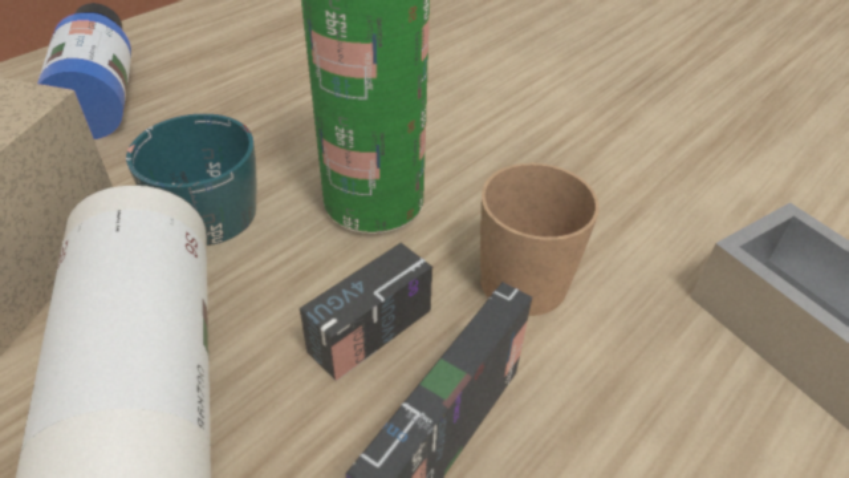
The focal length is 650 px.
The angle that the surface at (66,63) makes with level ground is 1 deg.
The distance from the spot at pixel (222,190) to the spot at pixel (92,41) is 16 centimeters.
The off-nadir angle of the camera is 46 deg.
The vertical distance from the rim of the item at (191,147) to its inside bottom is 4 centimeters.
